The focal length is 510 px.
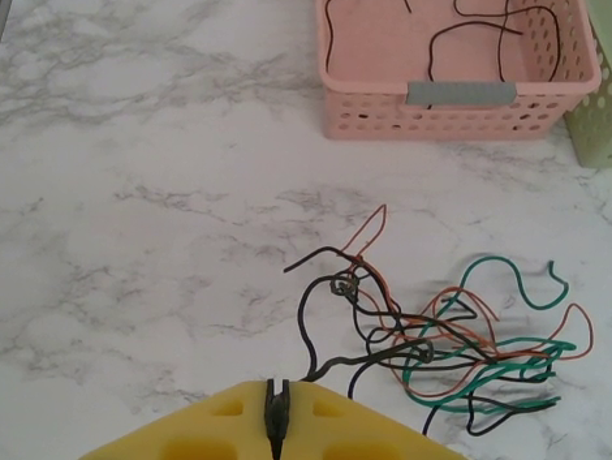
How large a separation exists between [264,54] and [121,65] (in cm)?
14.1

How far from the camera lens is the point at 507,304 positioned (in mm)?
400

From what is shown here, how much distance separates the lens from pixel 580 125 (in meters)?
0.452

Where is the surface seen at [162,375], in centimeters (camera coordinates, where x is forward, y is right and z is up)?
(36.6, -10.7, -10.8)

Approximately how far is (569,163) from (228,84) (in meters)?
0.316

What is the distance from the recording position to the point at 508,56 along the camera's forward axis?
1.642ft

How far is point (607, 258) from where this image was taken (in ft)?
1.379

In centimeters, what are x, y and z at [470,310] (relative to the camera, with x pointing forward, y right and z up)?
(39.6, 12.6, -6.2)

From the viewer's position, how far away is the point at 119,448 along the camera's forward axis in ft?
0.218

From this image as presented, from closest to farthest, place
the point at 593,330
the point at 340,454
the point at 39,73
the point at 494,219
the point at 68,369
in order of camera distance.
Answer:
1. the point at 340,454
2. the point at 68,369
3. the point at 593,330
4. the point at 494,219
5. the point at 39,73

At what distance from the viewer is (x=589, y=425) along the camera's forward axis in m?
0.363

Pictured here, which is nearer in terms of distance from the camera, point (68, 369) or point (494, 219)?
point (68, 369)

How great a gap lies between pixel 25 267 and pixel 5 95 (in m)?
0.187

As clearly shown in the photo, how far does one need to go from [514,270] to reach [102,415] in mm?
335

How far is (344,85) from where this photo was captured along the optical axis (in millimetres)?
387

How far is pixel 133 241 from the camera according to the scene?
0.413 meters

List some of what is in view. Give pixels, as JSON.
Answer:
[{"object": "tangled cables", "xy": [445, 349]}]

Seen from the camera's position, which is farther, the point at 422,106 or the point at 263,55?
the point at 263,55
